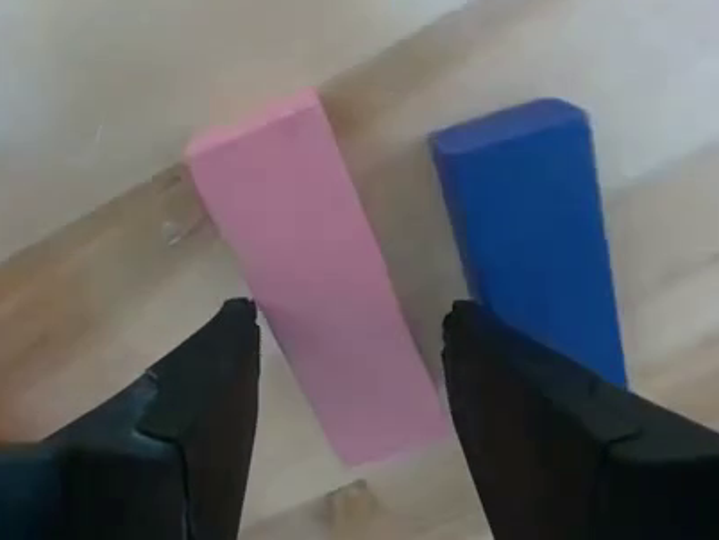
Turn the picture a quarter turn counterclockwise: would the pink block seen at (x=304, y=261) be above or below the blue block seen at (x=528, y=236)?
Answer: below
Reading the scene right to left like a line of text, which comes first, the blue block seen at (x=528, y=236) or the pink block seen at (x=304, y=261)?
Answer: the blue block
